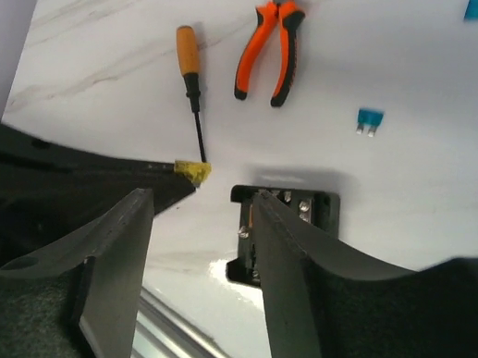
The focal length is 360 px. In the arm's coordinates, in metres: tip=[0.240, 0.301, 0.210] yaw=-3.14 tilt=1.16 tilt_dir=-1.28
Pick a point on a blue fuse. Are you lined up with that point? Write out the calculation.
Blue fuse: at (369, 118)
Where the gripper would land if lowered vertically: (319, 211)
Error right in the image ≈ 0.040 m
Error up in the image ≈ 0.074 m
Image right, in the arm's axes = (cos(yaw), sin(yaw)) = (cos(-3.14), sin(-3.14)) = (-1.000, -0.002)
Image up, in the arm's axes = (-sin(yaw), cos(yaw)) = (0.002, -1.000)
Move = error right * image right + error up * image up = 0.040 * (-1.000, -0.002) + 0.074 * (0.002, -1.000) = (-0.040, -0.074) m
New position = tip + move = (0.240, 0.301) + (-0.040, -0.074) = (0.200, 0.227) m
Length of the move = sqrt((-0.040)^2 + (-0.074)^2) = 0.084 m
Lined up (within 0.02 m)? 0.084 >= 0.02, so no
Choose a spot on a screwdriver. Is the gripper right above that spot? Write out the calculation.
Screwdriver: at (189, 59)
Where the gripper would land if lowered vertically: (319, 211)
Error right in the image ≈ -0.128 m
Error up in the image ≈ 0.162 m
Image right, in the arm's axes = (cos(yaw), sin(yaw)) = (cos(-3.14), sin(-3.14)) = (-1.000, -0.002)
Image up, in the arm's axes = (-sin(yaw), cos(yaw)) = (0.002, -1.000)
Move = error right * image right + error up * image up = -0.128 * (-1.000, -0.002) + 0.162 * (0.002, -1.000) = (0.128, -0.162) m
New position = tip + move = (0.240, 0.301) + (0.128, -0.162) = (0.368, 0.139) m
Length of the move = sqrt(0.128^2 + (-0.162)^2) = 0.206 m
Lined up (within 0.02 m)? 0.206 >= 0.02, so no
